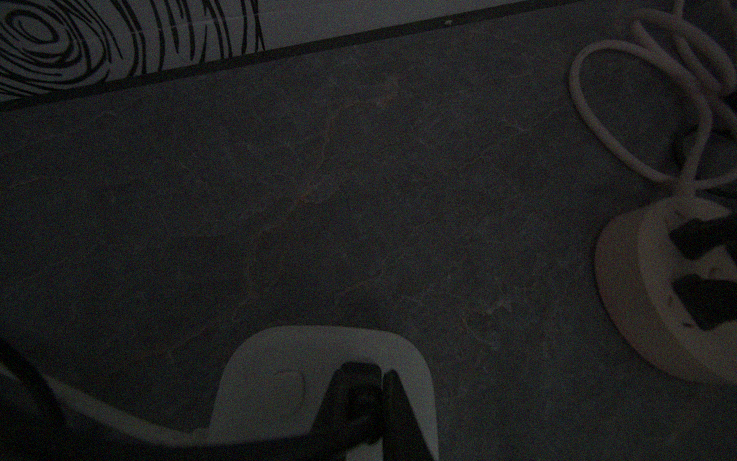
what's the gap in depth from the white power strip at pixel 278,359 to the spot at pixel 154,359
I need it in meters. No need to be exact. 0.02 metres
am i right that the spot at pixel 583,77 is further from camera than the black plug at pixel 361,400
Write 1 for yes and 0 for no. 1
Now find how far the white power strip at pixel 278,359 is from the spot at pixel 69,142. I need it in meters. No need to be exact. 0.19 metres
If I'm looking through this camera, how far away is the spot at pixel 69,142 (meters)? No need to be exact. 0.17 metres
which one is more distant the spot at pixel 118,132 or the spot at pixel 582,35 the spot at pixel 582,35
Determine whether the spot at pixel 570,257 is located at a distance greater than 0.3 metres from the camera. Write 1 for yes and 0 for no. 0
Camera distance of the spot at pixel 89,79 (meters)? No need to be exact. 0.20 metres
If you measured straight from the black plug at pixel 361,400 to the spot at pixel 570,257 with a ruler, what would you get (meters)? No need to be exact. 0.18 metres
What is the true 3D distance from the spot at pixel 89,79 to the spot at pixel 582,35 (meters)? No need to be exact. 0.45 metres
